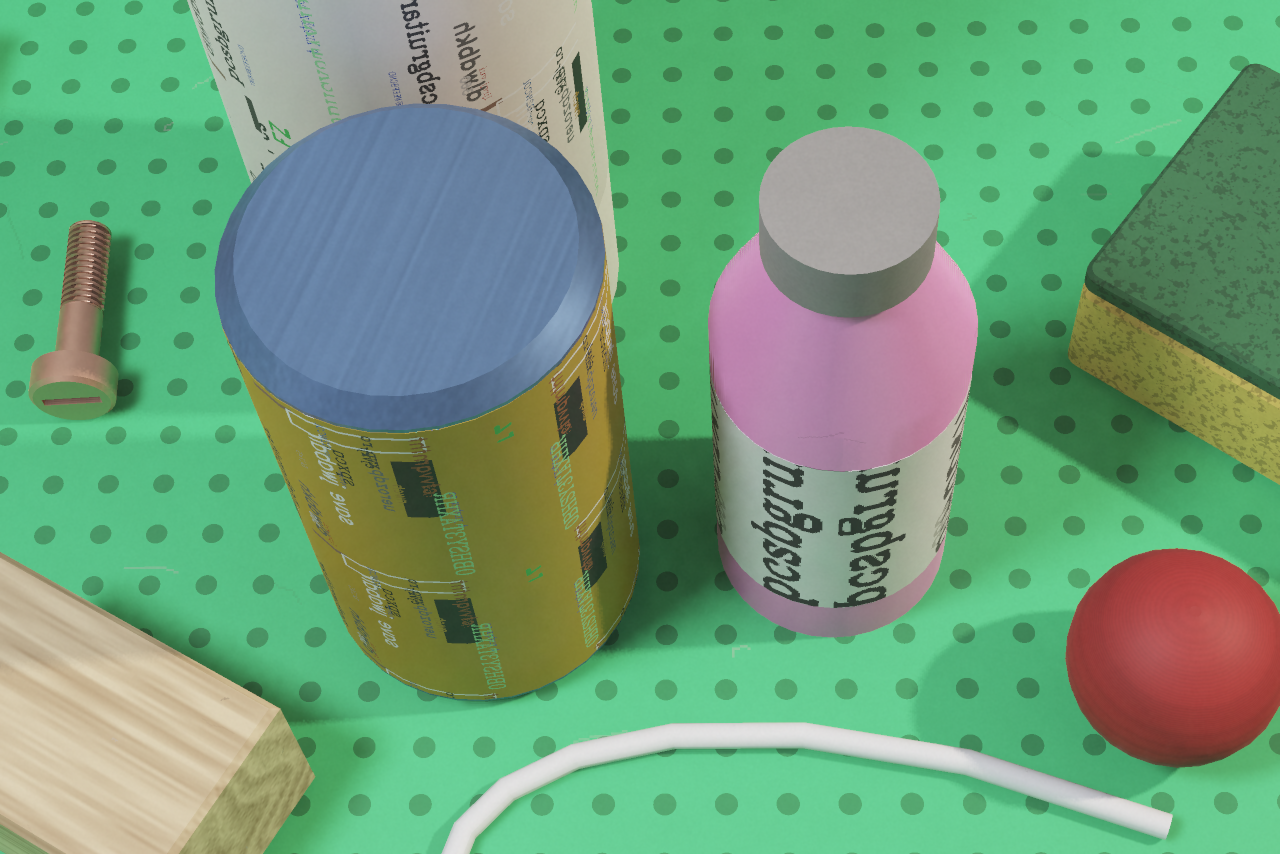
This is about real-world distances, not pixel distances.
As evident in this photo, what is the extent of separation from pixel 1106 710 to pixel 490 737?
0.125m

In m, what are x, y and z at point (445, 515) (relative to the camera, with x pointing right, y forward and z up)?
(-0.034, 0.375, -0.015)

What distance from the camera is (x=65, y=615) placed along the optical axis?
16.64 inches

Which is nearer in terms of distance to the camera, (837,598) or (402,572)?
(402,572)

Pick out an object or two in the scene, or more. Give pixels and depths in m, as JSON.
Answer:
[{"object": "can", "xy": [441, 391], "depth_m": 0.347}, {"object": "bolt", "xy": [79, 332], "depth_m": 0.485}]

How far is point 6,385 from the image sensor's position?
1.628 feet

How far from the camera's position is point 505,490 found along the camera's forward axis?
14.71 inches

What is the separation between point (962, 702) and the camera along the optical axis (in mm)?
446

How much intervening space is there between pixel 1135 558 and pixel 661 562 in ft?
0.333

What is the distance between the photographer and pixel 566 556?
40.7 centimetres

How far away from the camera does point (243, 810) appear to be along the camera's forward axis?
41.8cm

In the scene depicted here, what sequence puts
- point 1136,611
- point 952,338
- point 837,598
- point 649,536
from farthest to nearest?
point 649,536, point 837,598, point 1136,611, point 952,338

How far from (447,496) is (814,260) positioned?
0.244 feet

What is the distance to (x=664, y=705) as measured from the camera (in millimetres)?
449

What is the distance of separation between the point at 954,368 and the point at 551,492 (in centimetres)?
7.4

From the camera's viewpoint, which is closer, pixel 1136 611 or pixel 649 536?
pixel 1136 611

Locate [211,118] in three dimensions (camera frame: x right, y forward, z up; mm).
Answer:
(-105, 531, 76)

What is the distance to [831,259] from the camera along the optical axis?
1.161 feet
